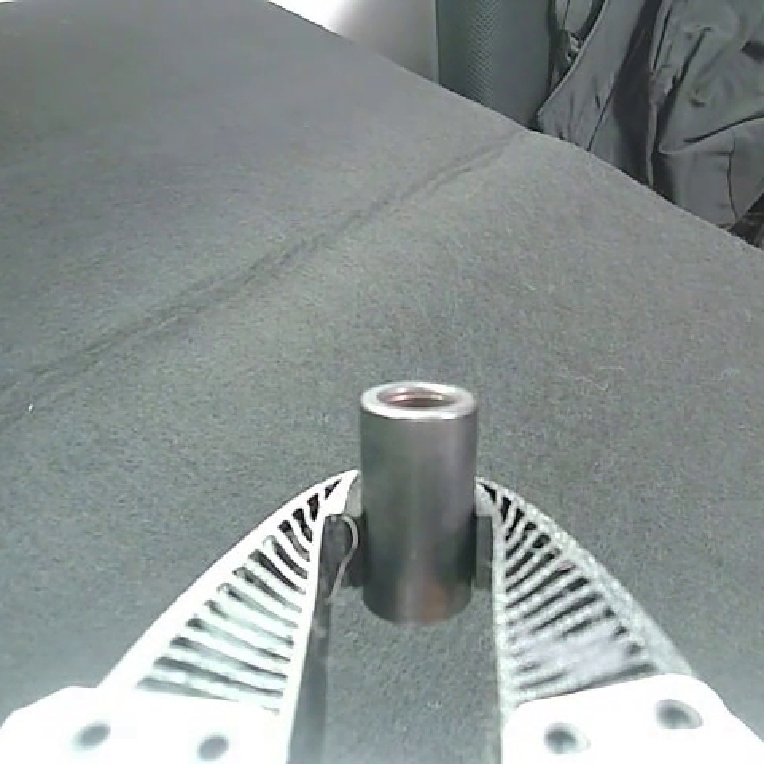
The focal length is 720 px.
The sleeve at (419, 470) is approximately 19 mm in width.
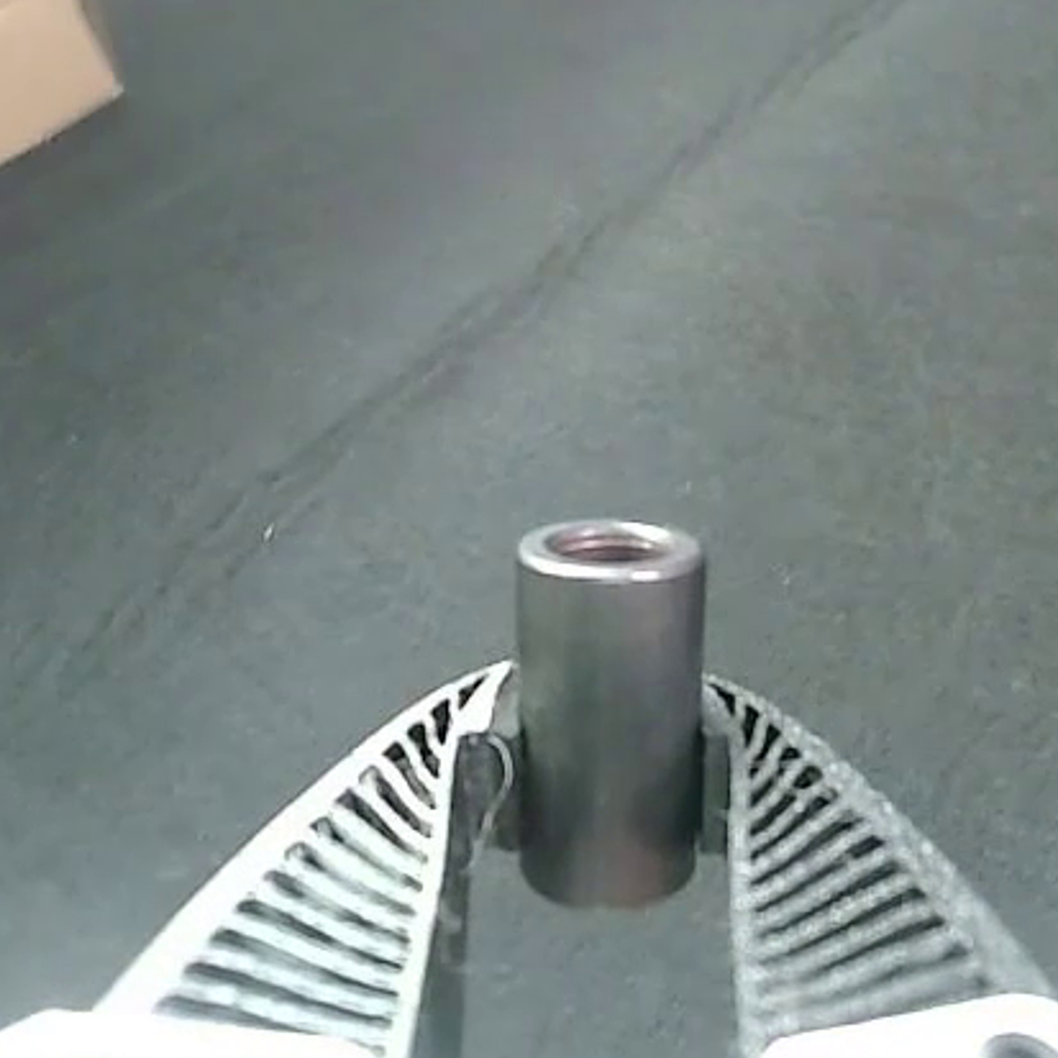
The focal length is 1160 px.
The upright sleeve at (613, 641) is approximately 19 mm in width.
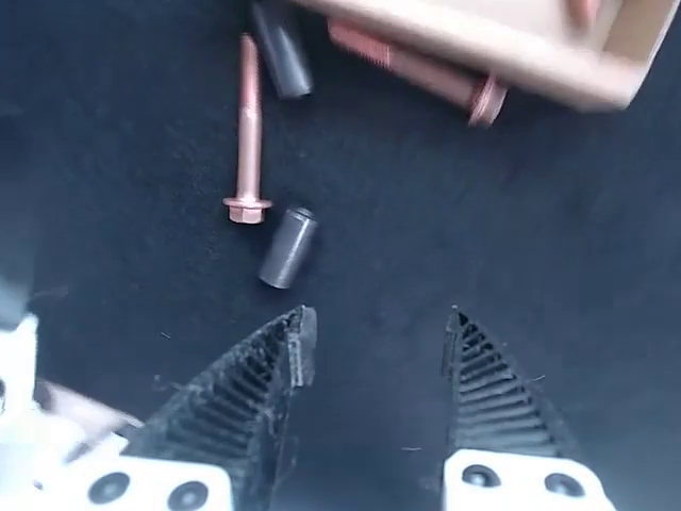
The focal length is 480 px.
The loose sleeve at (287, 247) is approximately 17 mm in width.
